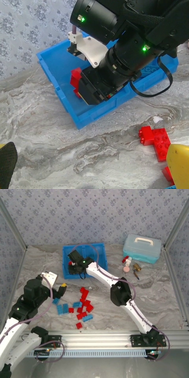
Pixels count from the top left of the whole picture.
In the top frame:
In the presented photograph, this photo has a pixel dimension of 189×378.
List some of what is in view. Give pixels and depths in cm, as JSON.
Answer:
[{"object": "white bracket", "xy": [91, 48], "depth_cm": 28.3}]

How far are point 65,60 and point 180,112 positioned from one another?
35.3 cm

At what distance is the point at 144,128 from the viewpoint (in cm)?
33.6

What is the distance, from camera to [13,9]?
46.1 cm

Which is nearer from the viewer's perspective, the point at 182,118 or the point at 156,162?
the point at 156,162

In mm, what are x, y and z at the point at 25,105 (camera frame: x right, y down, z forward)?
(-217, 35, 475)

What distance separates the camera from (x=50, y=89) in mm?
500

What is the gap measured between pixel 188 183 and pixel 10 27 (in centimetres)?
58.5

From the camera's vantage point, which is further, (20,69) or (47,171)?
(20,69)

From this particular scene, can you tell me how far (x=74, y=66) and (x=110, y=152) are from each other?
0.303m

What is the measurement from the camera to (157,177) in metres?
0.302

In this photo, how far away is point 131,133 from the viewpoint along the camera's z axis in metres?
0.367

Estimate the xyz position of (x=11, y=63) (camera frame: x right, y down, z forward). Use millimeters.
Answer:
(-312, -118, 568)

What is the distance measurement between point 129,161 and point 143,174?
3.5 centimetres

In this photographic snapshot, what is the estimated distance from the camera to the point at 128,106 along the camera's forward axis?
1.353 feet

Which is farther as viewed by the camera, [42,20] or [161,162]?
[42,20]

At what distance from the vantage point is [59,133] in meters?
0.396

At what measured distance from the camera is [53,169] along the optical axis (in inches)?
13.47
